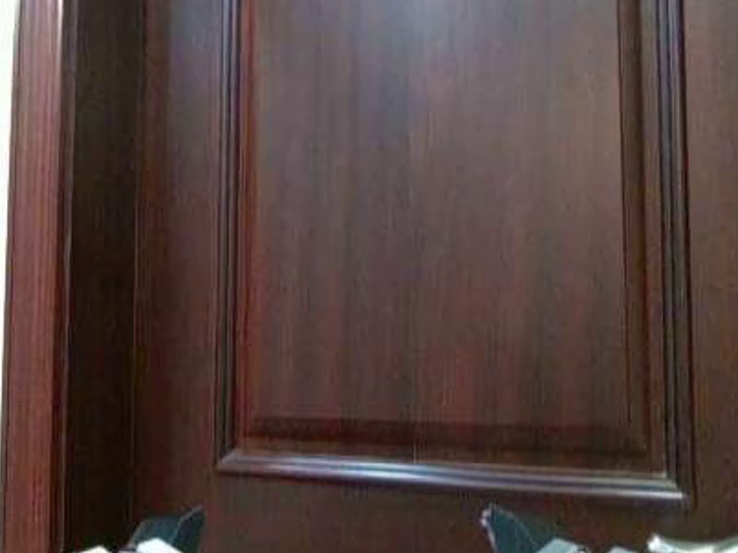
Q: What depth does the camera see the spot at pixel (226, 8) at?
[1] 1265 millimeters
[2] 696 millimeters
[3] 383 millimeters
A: [2] 696 millimeters
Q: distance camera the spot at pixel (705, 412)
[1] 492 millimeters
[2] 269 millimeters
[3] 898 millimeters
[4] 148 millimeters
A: [1] 492 millimeters
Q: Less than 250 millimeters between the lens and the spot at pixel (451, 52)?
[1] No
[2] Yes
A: [1] No
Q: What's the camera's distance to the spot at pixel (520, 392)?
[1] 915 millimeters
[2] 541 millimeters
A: [2] 541 millimeters
